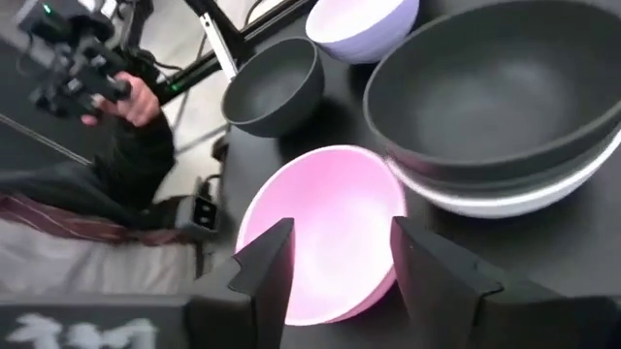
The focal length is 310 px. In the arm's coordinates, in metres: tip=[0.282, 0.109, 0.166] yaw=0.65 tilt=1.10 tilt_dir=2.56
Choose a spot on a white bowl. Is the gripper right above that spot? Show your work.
White bowl: at (509, 206)
Spot straight below the gripper: (456, 321)
Offset right in the picture ≈ 0.056 m
Offset up in the picture ≈ 0.042 m
Picture right, in the arm's axes = (cos(yaw), sin(yaw)) = (cos(0.65), sin(0.65)) = (0.796, 0.605)
Picture up, in the arm's axes = (-sin(yaw), cos(yaw)) = (-0.605, 0.796)
Move = offset right × picture right + offset up × picture up = 0.056 × (0.796, 0.605) + 0.042 × (-0.605, 0.796) = (0.019, 0.067) m
Target = tip + move = (0.282, 0.109) + (0.019, 0.067) = (0.301, 0.176) m
Distance to move = √(0.019² + 0.067²) = 0.070 m
Lined up (within 0.02 m)? 0.070 ≥ 0.02, so no
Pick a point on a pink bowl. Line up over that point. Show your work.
Pink bowl: at (335, 189)
Spot straight below the gripper: (456, 321)
Offset right in the picture ≈ -0.076 m
Offset up in the picture ≈ 0.126 m
Picture right, in the arm's axes = (cos(yaw), sin(yaw)) = (cos(0.65), sin(0.65)) = (0.796, 0.605)
Picture up, in the arm's axes = (-sin(yaw), cos(yaw)) = (-0.605, 0.796)
Move = offset right × picture right + offset up × picture up = -0.076 × (0.796, 0.605) + 0.126 × (-0.605, 0.796) = (-0.137, 0.054) m
Target = tip + move = (0.282, 0.109) + (-0.137, 0.054) = (0.145, 0.163) m
Distance to move = √((-0.137)² + 0.054²) = 0.147 m
Lined up before the move (within 0.02 m)? 0.147 ≥ 0.02, so no
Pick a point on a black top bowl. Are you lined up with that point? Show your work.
Black top bowl: at (275, 91)
Spot straight below the gripper: (456, 321)
Offset right in the picture ≈ -0.161 m
Offset up in the picture ≈ 0.321 m
Picture right, in the arm's axes = (cos(yaw), sin(yaw)) = (cos(0.65), sin(0.65)) = (0.796, 0.605)
Picture up, in the arm's axes = (-sin(yaw), cos(yaw)) = (-0.605, 0.796)
Move = offset right × picture right + offset up × picture up = -0.161 × (0.796, 0.605) + 0.321 × (-0.605, 0.796) = (-0.322, 0.158) m
Target = tip + move = (0.282, 0.109) + (-0.322, 0.158) = (-0.040, 0.267) m
Distance to move = √((-0.322)² + 0.158²) = 0.359 m
Lined up (within 0.02 m)? 0.359 ≥ 0.02, so no
